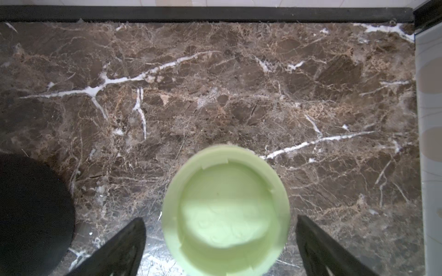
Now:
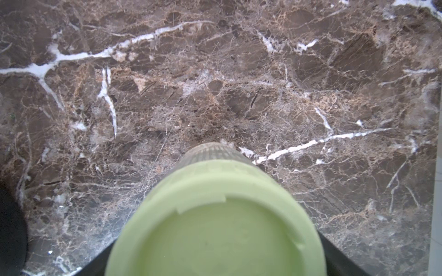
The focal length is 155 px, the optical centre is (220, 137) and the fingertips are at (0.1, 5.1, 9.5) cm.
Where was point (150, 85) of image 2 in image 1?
[172, 100]
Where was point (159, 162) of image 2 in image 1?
[178, 160]
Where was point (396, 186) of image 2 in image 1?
[383, 182]
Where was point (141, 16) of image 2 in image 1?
[167, 50]
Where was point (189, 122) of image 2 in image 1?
[202, 128]
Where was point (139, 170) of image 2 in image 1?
[162, 167]
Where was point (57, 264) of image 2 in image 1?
[95, 244]
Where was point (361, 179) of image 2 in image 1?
[350, 176]
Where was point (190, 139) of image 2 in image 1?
[203, 141]
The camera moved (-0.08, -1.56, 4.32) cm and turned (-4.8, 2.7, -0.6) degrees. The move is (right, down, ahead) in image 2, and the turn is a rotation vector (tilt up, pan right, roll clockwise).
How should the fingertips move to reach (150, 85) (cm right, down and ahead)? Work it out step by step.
In image 1: (172, 100)
Lens distortion: small
With the camera's turn undone = (172, 100) rotated by (4.8, -2.7, 0.6) degrees = (163, 85)
Parallax in x = 163 - 150 = 13 px
Pixels from centre = 163 - 220 = -57 px
Depth = (focal length * move right - pixels from centre * move ahead) / parallax = (155 * (-0.08) - (-57) * 4.32) / 13 = (-12.4 - (-246.24)) / 13 = 233.84 / 13 = 18.0 cm
Right of the camera ~ -8.2 cm
Down from the camera ~ -5.6 cm
Offset = (right, down, depth) - fingertips = (-8.2, -5.6, 18.0) - (0.1, 5.1, 9.5) = (-8.3, -10.7, 8.5) cm
Is that point where the fingertips would close? no
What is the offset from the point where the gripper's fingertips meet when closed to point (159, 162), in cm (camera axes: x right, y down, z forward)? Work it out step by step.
In image 1: (178, 160)
Lens distortion: small
With the camera's turn undone = (178, 160) rotated by (4.8, -2.7, 0.6) degrees = (170, 147)
Parallax in y = 147 - 162 = -15 px
Pixels from centre = 147 - 137 = 10 px
Depth = (focal length * move down - pixels from centre * move ahead) / parallax = (155 * (-1.56) - 10 * 4.32) / (-15) = (-241.8 - 43.2) / (-15) = -285 / (-15) = 19.0 cm
Right of the camera ~ -7.4 cm
Down from the camera ~ 2.9 cm
Offset = (right, down, depth) - fingertips = (-7.4, 2.9, 19.0) - (0.1, 5.1, 9.5) = (-7.5, -2.2, 9.5) cm
Is that point where the fingertips would close? no
